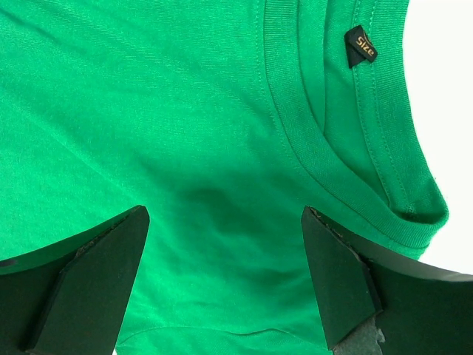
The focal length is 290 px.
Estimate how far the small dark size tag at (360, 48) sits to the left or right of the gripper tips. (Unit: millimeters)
67 mm to the right
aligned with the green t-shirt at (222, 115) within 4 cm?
yes
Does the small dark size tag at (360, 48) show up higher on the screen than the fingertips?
yes
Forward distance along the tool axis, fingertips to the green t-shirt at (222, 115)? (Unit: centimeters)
roughly 5.6 cm
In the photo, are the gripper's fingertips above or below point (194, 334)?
above
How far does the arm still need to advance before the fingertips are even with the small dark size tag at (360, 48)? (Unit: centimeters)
roughly 6.0 cm
